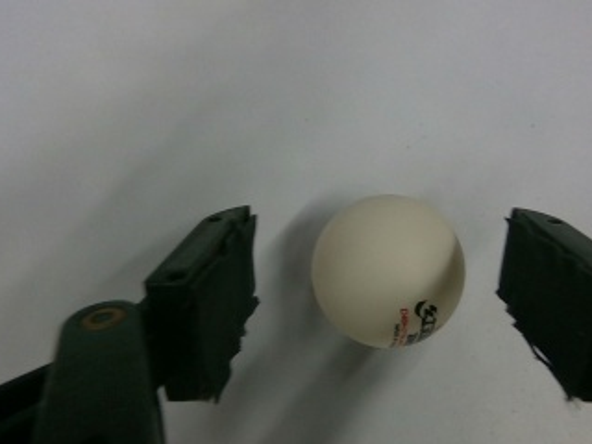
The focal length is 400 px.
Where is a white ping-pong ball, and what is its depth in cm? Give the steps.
Pixel: (387, 256)
Opposite edges: (311, 271), (463, 271)
Size in the image = 463 − 311 = 152 px
Real size ≈ 3.7 cm
Depth = focal length × real size / size in the image = 400 × 3.7 / 152 = 9.7 cm
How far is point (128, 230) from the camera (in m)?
0.119
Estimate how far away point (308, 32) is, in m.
0.135
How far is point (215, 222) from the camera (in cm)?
8.9
